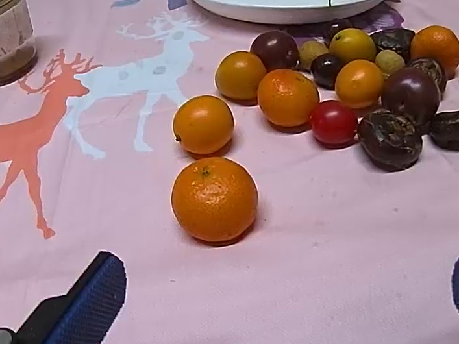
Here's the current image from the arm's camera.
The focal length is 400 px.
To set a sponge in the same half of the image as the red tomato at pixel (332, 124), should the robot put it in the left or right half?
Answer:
right
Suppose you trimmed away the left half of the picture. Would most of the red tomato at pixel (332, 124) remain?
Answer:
yes
